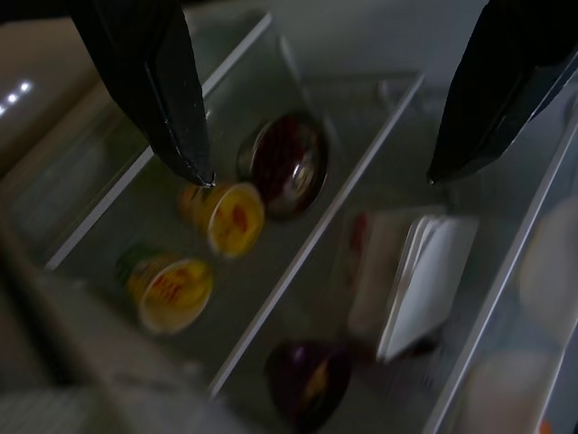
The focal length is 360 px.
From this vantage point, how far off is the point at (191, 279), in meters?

approximately 0.466 m

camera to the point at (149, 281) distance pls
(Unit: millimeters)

approximately 433 mm

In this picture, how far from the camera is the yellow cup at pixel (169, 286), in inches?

approximately 18.0 in

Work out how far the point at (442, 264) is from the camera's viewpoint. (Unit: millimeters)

approximately 383 mm

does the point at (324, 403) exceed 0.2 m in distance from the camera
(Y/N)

Y

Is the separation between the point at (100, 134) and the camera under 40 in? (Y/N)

Y

